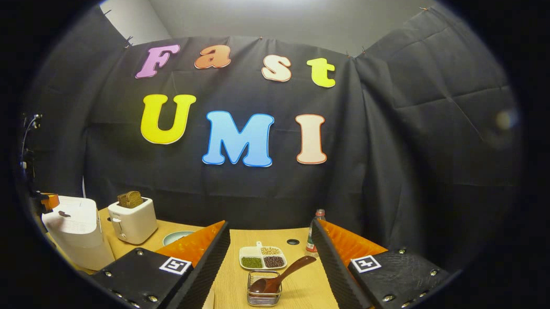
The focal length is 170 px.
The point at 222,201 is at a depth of 79 centimeters.
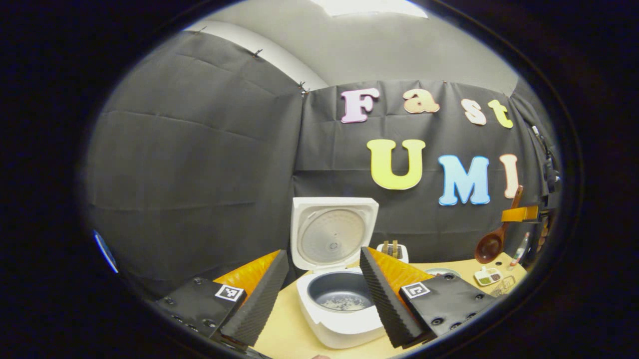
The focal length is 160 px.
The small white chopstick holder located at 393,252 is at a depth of 54 centimeters.
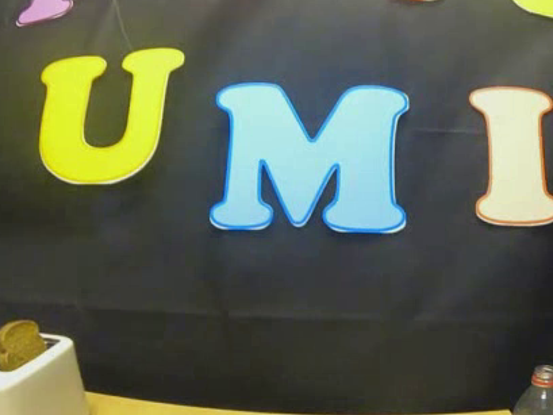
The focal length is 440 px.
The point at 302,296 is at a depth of 75 centimeters.
